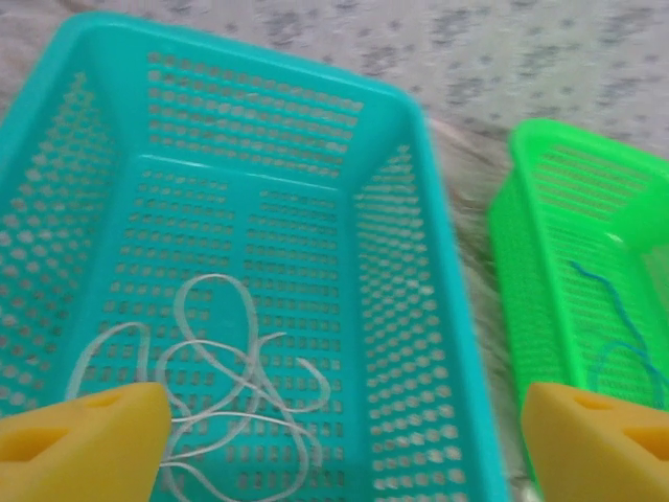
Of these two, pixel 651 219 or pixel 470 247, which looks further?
pixel 651 219

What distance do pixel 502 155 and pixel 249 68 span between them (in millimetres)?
351

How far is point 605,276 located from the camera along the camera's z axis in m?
0.45

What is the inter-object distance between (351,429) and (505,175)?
1.197 feet

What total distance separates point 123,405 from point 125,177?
29.9 centimetres

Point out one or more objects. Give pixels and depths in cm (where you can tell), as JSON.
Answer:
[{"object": "pale cable", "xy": [251, 384]}, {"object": "teal basket", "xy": [418, 220], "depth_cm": 28.8}]

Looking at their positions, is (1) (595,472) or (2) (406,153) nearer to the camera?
(1) (595,472)

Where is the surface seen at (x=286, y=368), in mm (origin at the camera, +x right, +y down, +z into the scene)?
(-37, 83, 292)

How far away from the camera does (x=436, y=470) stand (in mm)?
219

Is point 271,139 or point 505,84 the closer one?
point 271,139

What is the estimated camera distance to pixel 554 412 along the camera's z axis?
80 mm

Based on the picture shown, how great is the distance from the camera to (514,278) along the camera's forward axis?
0.36 meters

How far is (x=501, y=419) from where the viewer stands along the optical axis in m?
0.33

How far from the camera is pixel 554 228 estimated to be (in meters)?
0.47

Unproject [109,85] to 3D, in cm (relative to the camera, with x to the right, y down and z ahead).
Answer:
(-16.5, -11.9, 29.2)

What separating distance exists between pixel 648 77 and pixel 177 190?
0.55 meters

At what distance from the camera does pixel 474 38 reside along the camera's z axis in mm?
458

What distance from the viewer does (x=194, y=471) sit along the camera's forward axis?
0.24m
